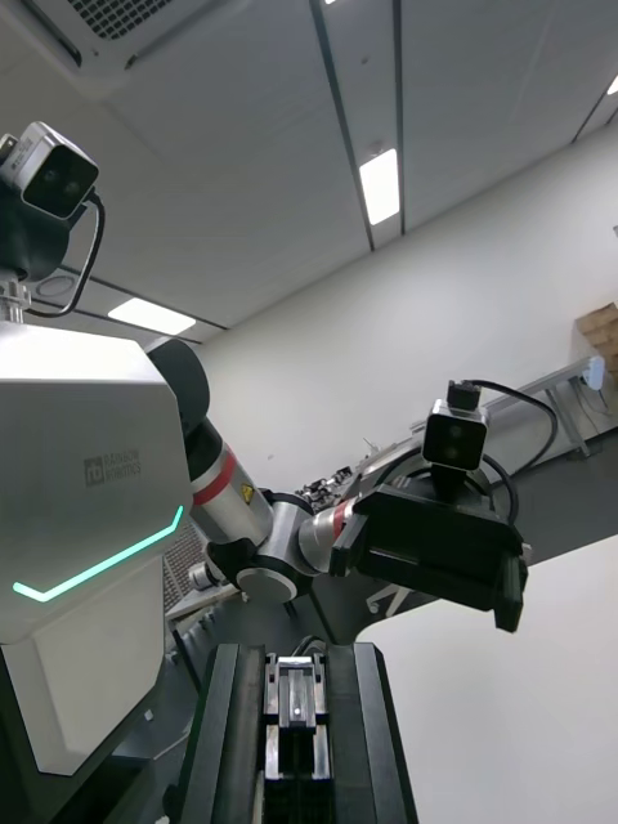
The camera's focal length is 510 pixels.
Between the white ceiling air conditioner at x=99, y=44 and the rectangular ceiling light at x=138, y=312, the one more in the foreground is the white ceiling air conditioner.
